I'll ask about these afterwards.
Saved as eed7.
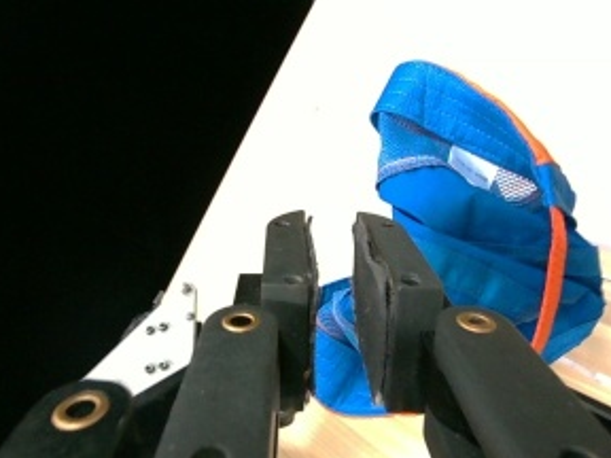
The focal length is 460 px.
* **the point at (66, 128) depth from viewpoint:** 1000 mm.
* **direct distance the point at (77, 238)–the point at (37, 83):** 366 mm.
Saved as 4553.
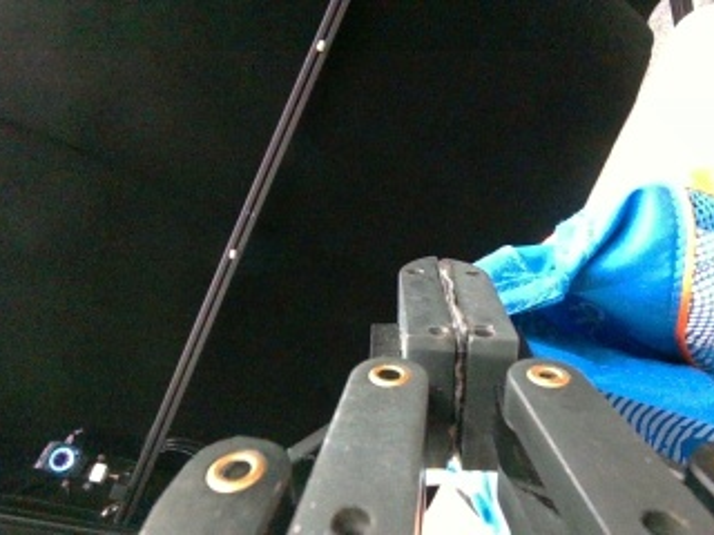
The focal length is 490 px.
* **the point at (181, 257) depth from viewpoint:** 1141 mm.
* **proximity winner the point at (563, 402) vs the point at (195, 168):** The point at (563, 402).
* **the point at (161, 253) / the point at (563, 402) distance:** 1167 mm.
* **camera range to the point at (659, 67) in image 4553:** 594 mm.
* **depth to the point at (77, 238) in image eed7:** 1098 mm.
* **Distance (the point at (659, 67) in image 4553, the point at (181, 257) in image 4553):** 988 mm.
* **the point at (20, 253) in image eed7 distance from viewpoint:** 1026 mm.
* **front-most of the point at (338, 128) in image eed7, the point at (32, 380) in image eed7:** The point at (338, 128) in image eed7.
